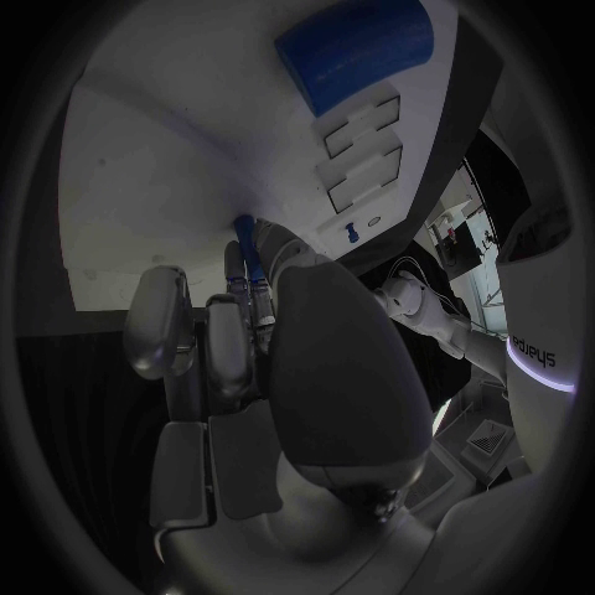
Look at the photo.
- Which is closer to where the photo was taken from, the spot at (260, 160) or the spot at (434, 255)?
- the spot at (260, 160)
- depth from camera for the peg at (244, 231)
(Unit: cm)
- 11.5cm
- Work out whether the spot at (347, 171) or the spot at (350, 262) is the more distant one.
- the spot at (350, 262)
- Range to the spot at (221, 163)? (Unit: cm)
- 7.3cm
- Give me the range from the camera to the spot at (315, 170). (Unit: cm)
- 11.6cm
- What distance is there between the peg at (244, 231) and the spot at (260, 160)? (Unit: cm)
- 4.1cm
- I want to know how far the spot at (339, 150) is from the camera. (Unit: cm)
- 9.0cm
